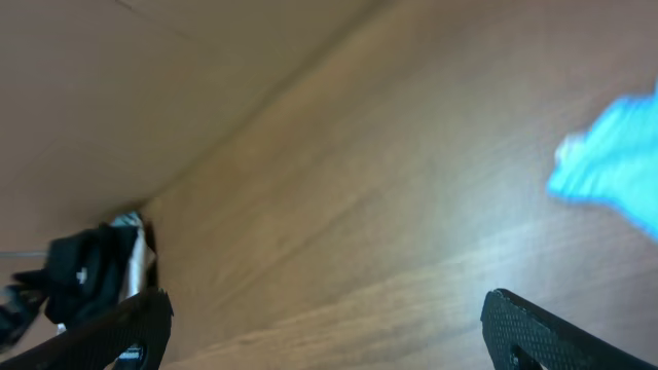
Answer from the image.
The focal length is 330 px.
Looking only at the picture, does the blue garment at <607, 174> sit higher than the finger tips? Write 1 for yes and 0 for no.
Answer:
1.
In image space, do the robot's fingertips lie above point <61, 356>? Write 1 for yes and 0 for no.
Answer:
1.
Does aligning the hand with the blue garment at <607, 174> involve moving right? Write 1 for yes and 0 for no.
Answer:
1
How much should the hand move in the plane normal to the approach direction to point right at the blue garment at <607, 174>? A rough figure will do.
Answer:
Right: 25 centimeters; down: 4 centimeters.
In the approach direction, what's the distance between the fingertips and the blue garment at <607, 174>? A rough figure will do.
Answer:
Roughly 20 centimeters.
